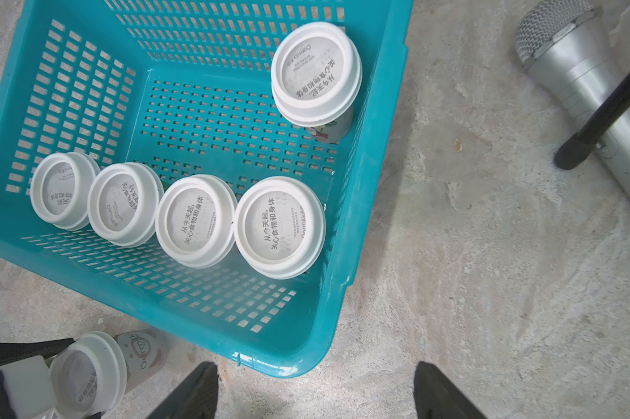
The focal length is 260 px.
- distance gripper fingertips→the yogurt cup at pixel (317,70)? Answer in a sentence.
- I'd put it at 20.2cm.
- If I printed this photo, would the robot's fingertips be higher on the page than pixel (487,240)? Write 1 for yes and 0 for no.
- 0.
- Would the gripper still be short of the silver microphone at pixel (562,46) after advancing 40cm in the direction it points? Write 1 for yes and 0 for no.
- 0
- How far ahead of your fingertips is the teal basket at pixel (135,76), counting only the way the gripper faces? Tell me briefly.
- Something like 31.1cm.
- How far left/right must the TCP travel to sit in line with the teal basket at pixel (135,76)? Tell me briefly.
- Best guess: 23.1cm to the left.
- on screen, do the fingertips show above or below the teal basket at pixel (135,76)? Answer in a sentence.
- In the photo, the fingertips are below the teal basket at pixel (135,76).
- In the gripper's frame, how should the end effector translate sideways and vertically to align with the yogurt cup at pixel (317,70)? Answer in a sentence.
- Move the gripper 0.1cm to the left and 9.7cm up.
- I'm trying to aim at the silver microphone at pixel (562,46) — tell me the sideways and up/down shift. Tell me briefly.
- About 18.1cm to the right and 11.1cm up.
